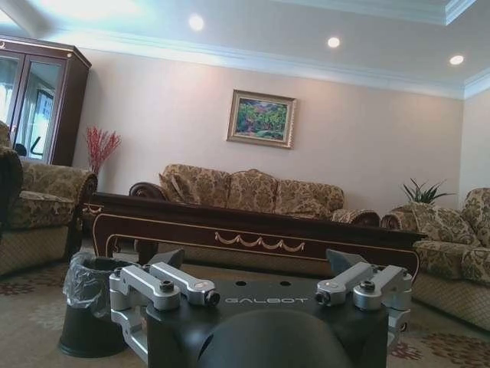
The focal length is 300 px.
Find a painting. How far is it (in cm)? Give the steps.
Location: (261, 118)
Edge pixels: (230, 115), (293, 123)
Apparent size = √((293 - 230)² + (123 - 115)²) = 64 px
True size ≈ 78.6 cm
Depth = focal length × true size / apparent size = 300 × 78.6 / 64 = 368.4 cm
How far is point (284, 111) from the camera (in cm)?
373.5
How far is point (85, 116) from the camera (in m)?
3.626
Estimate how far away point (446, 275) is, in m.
1.831
